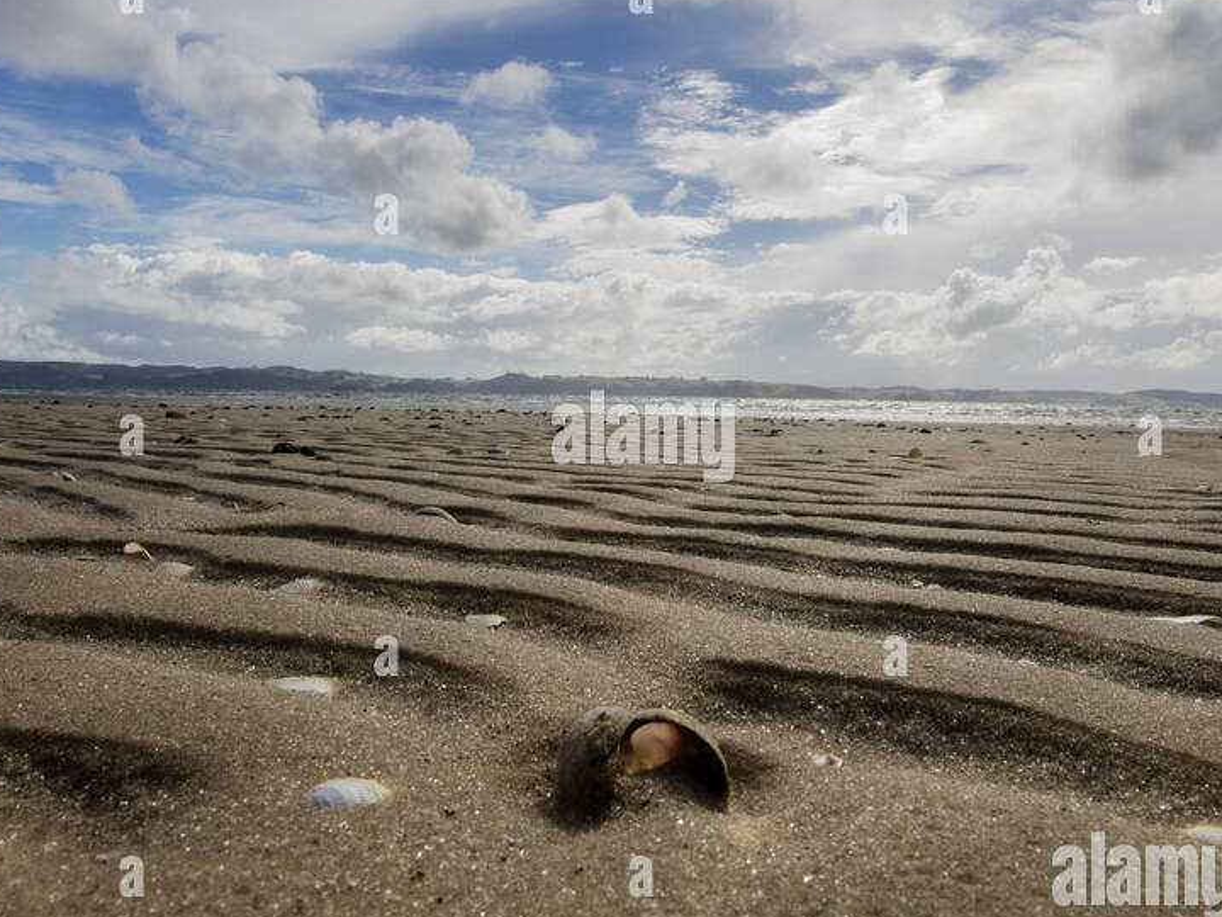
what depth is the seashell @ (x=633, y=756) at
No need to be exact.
Approx. 28 cm
